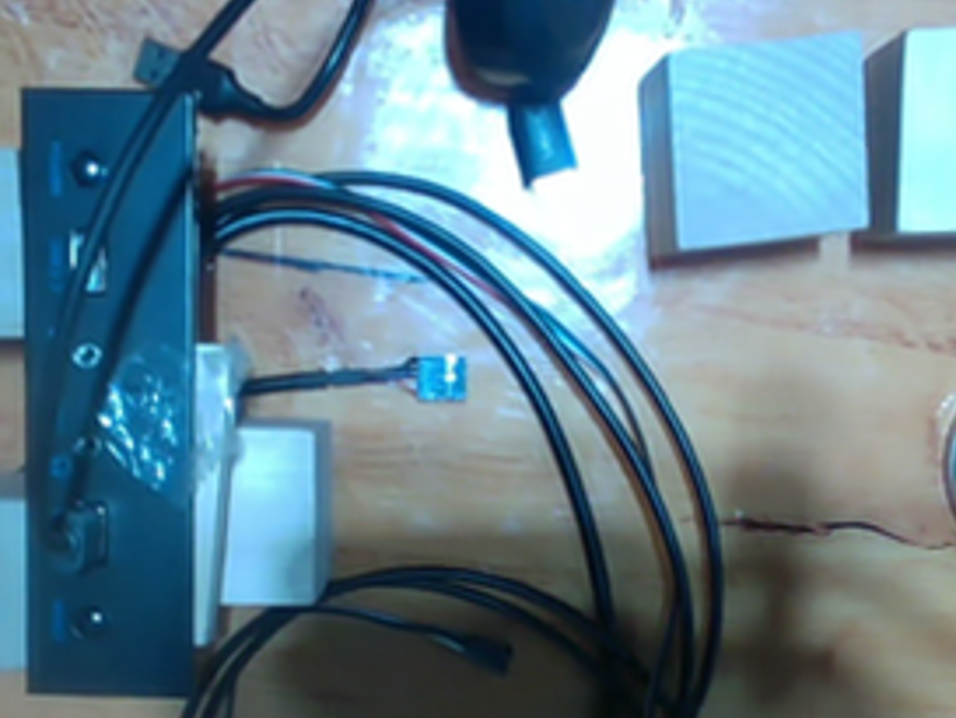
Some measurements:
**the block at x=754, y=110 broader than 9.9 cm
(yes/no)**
no

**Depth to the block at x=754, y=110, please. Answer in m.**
approx. 0.40 m

